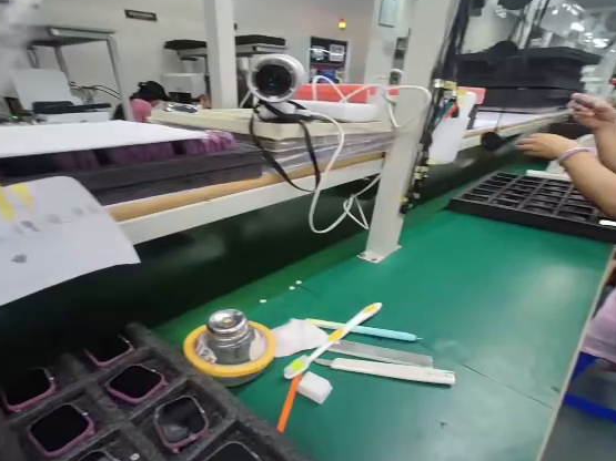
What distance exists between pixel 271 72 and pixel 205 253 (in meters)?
0.60

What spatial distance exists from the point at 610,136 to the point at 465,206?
1.478 ft

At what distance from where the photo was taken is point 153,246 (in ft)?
2.76

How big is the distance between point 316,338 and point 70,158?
0.35 metres

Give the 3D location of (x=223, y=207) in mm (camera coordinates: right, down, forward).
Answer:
(-86, -31, 356)

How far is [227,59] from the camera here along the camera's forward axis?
2.307 feet

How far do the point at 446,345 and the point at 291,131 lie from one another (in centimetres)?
37.5

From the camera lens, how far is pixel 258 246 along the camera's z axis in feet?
3.21

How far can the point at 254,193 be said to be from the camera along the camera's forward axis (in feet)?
1.24

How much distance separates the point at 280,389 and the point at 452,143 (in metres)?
0.50

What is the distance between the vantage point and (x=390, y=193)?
587mm

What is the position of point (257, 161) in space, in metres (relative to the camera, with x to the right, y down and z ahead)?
(-0.053, -0.095, 0.365)

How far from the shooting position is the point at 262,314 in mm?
488

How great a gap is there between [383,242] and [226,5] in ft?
2.17

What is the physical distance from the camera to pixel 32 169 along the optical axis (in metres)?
0.26

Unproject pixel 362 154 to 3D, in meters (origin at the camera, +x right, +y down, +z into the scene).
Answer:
(0.076, -0.144, 0.513)

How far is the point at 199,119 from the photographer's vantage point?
45.9 centimetres

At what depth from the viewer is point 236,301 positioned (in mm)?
520
